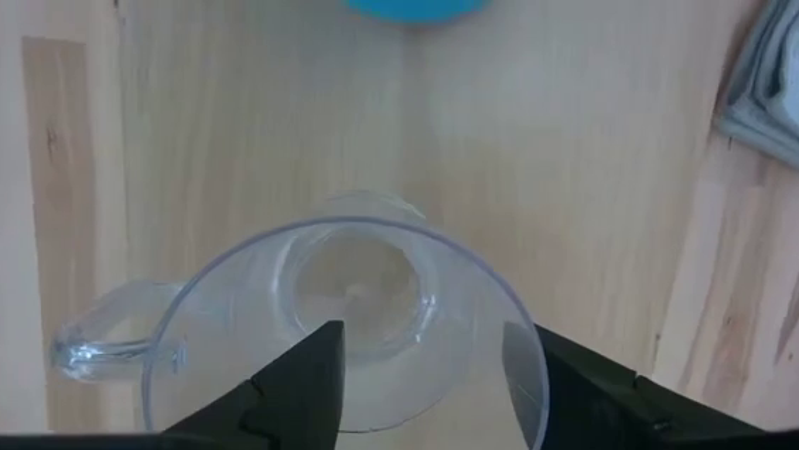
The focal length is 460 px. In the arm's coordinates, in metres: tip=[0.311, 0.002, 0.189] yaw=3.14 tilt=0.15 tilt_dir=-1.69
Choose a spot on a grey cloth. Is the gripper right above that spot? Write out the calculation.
Grey cloth: at (778, 101)
Where the gripper would land: (392, 221)
Error right in the image: about 0.225 m
Error up in the image: about 0.075 m
Image right, in the arm's axes = (cos(yaw), sin(yaw)) = (cos(3.14), sin(3.14)) = (-1.000, 0.002)
Image up, in the arm's axes = (-sin(yaw), cos(yaw)) = (-0.002, -1.000)
Move = error right * image right + error up * image up = 0.225 * (-1.000, 0.002) + 0.075 * (-0.002, -1.000) = (-0.225, -0.075) m
Goal = tip + move = (0.311, 0.002) + (-0.225, -0.075) = (0.086, -0.073) m
Distance to move = sqrt((-0.225)^2 + (-0.075)^2) = 0.237 m
Lined up (within 0.02 m)? 0.237 >= 0.02, so no
